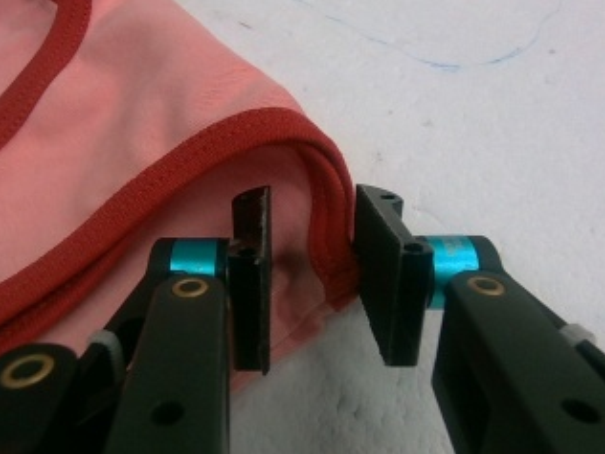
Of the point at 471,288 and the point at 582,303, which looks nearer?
the point at 471,288

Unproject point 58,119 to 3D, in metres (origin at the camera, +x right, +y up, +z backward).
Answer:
(-0.073, 0.032, -0.118)

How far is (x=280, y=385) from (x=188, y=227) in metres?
0.043

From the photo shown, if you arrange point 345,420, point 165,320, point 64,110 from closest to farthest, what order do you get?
point 165,320, point 345,420, point 64,110

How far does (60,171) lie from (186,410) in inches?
3.71

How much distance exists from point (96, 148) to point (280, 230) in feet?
0.186

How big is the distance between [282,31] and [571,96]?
4.09 inches

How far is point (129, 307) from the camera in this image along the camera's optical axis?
0.224 feet

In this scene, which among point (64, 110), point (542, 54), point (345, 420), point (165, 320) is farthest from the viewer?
point (542, 54)

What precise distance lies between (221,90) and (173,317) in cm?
5.8

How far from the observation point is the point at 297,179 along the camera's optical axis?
0.094 m

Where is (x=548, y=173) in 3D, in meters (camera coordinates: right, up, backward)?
(0.074, 0.016, -0.132)

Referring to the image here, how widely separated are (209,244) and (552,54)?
5.90 inches

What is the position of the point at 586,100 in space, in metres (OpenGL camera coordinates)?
(0.096, 0.043, -0.147)

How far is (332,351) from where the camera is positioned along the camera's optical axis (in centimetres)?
10.2

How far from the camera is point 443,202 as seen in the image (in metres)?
0.125

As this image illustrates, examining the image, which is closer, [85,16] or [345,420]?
[345,420]

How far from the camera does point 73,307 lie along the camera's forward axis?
0.282 feet

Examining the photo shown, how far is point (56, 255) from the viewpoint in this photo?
8.0 cm

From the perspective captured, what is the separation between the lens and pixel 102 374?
0.059 meters

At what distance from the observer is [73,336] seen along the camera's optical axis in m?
0.085

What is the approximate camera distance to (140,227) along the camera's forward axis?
0.289ft

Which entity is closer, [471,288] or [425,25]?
[471,288]
